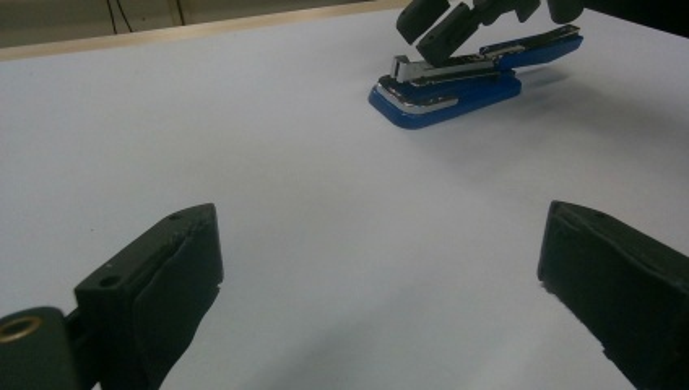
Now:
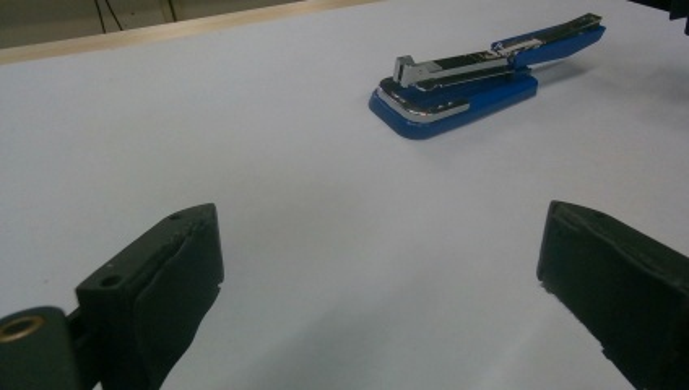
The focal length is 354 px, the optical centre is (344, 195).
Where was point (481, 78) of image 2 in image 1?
[469, 78]
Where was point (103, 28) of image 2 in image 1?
[114, 30]
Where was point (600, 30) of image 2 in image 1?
[578, 39]
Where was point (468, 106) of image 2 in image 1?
[457, 101]
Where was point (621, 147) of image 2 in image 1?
[592, 140]
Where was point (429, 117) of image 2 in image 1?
[422, 109]
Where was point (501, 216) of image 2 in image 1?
[481, 193]
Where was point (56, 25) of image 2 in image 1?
[69, 27]
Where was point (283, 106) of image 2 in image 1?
[292, 98]
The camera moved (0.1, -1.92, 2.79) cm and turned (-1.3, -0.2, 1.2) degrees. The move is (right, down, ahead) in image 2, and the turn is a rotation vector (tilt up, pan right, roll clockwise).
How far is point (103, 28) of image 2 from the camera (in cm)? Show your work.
Same point in image 1: (114, 30)
Lens distortion: small
With the camera's turn undone = (114, 30) rotated by (1.3, 0.2, -1.2) degrees = (110, 25)
Parallax in x = 110 - 103 = 7 px, too small to triangulate
Depth by eye ≈ 112.7 cm
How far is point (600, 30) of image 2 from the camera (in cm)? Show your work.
Same point in image 1: (578, 39)
Lens distortion: small
With the camera's turn undone = (578, 39) rotated by (1.3, 0.2, -1.2) degrees = (579, 24)
Parallax in x = 579 - 600 = -21 px
Pixels from centre = 579 - 344 = 235 px
Depth = (focal length * move right - pixels from centre * move ahead) / parallax = (354 * 0.1 - 235 * 2.79) / (-21) = (35.4 - 655.65) / (-21) = -620.25 / (-21) = 29.5 cm
